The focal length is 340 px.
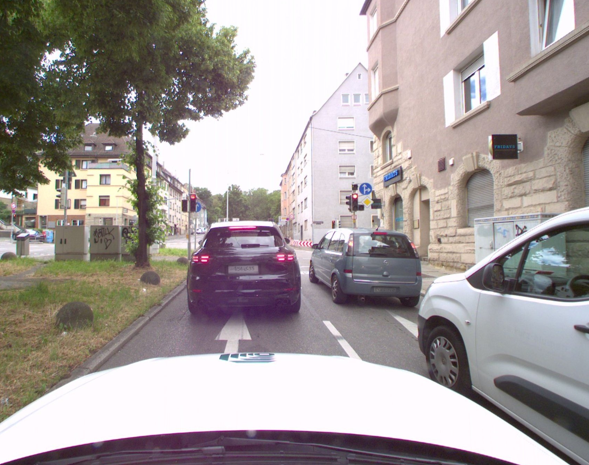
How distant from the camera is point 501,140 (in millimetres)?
9374

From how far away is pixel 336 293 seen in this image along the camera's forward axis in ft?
24.0

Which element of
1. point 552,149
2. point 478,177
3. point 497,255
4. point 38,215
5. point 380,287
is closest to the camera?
point 497,255

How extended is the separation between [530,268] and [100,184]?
5087cm

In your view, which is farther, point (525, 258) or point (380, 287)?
point (380, 287)

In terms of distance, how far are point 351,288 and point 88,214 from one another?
46819 millimetres

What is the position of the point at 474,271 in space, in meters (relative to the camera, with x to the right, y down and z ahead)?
(1.54, 0.34, 3.27)

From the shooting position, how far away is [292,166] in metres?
54.0

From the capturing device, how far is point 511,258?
277cm

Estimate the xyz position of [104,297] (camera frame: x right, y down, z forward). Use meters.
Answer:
(-3.47, 1.18, 5.71)

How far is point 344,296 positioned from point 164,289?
3737mm

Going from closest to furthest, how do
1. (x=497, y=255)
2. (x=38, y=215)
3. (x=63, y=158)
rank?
(x=497, y=255) → (x=63, y=158) → (x=38, y=215)

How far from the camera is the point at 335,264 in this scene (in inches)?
292

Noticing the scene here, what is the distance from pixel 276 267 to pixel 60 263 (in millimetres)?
8305

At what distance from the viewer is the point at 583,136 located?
8070 millimetres

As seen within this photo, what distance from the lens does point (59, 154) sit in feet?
30.5

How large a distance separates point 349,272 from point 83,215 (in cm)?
4740

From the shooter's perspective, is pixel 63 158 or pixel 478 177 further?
pixel 478 177

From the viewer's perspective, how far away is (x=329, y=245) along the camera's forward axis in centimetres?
829

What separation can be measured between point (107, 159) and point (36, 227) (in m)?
14.7

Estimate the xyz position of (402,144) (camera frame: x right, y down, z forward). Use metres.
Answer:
(4.64, -3.85, 15.84)

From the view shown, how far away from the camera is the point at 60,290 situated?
531 cm

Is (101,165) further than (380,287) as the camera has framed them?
Yes
